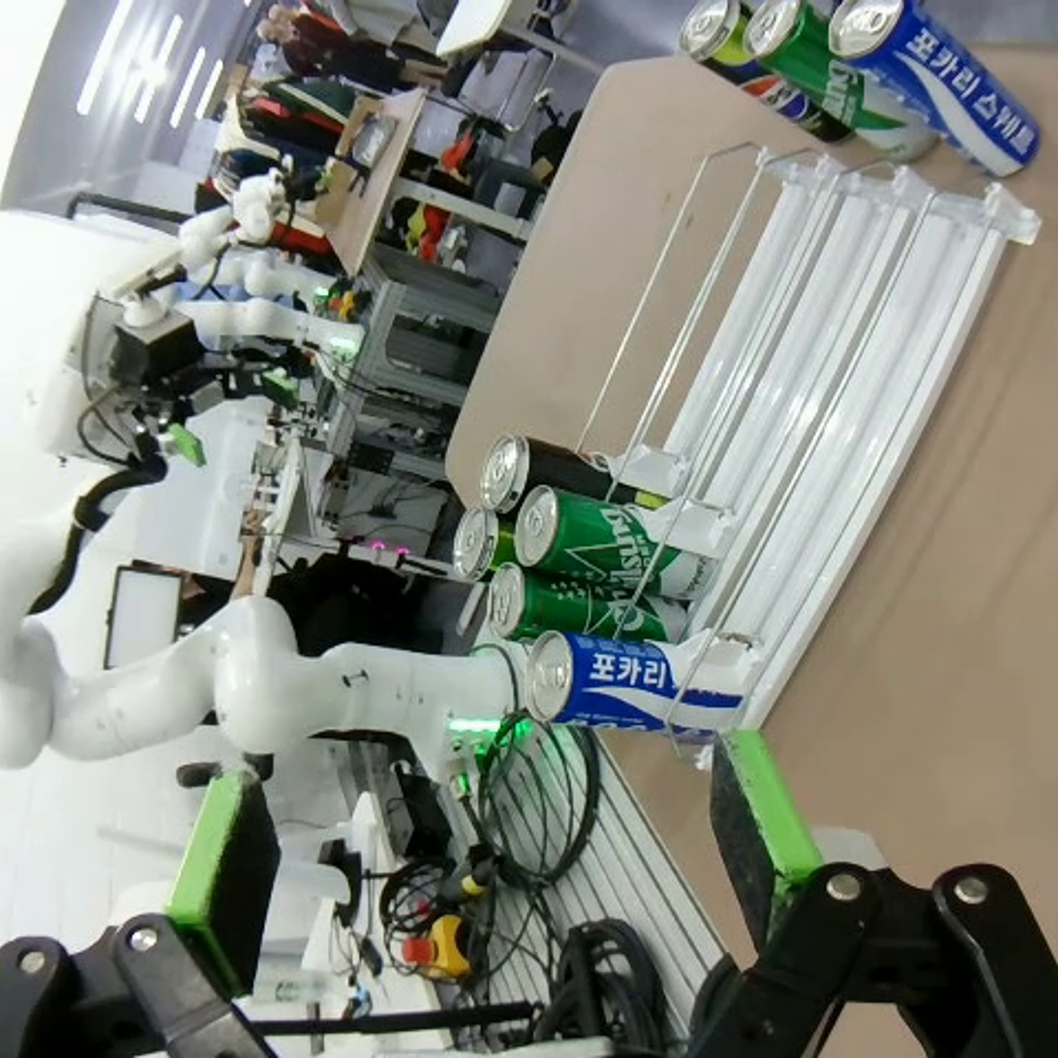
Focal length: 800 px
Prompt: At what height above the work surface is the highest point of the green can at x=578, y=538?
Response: 0.142 m

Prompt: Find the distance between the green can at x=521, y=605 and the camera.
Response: 0.494 m

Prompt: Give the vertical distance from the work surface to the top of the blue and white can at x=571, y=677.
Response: 0.142 m

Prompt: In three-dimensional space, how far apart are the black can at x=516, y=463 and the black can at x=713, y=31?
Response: 0.322 m

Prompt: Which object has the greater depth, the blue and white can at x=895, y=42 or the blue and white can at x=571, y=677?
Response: The blue and white can at x=571, y=677

